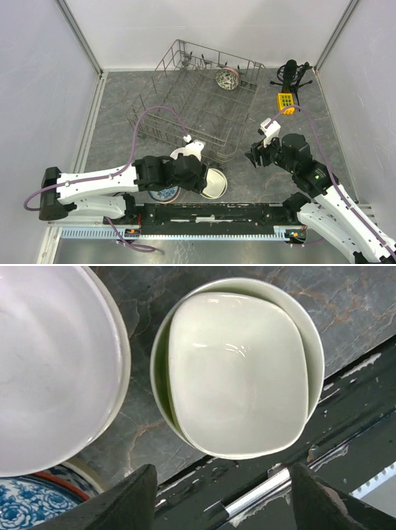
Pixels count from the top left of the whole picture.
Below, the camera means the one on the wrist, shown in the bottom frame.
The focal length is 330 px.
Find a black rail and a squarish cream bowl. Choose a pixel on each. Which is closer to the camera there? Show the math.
Black rail: pixel (371, 400), depth ~ 32.0 cm
Squarish cream bowl: pixel (238, 373), depth ~ 22.8 cm
Depths: 22.8 < 32.0
Answer: squarish cream bowl
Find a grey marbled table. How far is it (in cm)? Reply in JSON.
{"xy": [371, 293], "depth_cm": 29.6}
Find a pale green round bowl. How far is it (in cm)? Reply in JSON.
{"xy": [159, 377], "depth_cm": 19.8}
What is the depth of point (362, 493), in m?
0.342
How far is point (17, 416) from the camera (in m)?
0.178
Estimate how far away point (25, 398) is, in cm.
18.4
